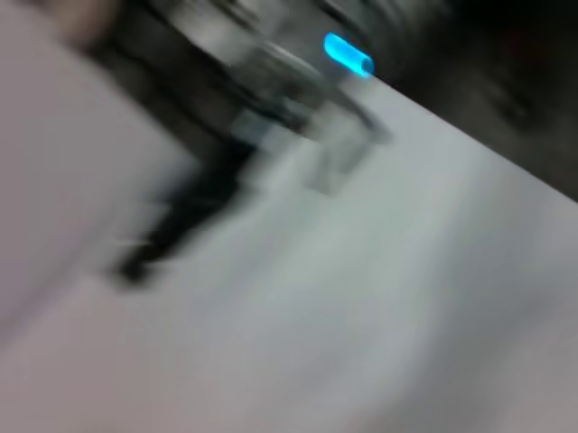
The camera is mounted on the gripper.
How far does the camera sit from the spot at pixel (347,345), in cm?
~38 centimetres
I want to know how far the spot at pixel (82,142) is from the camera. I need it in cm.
~60 centimetres
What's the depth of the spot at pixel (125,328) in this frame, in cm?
~53 centimetres
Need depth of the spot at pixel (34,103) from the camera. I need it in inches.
~22 inches
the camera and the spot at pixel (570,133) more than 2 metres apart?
no
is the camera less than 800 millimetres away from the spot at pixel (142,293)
yes
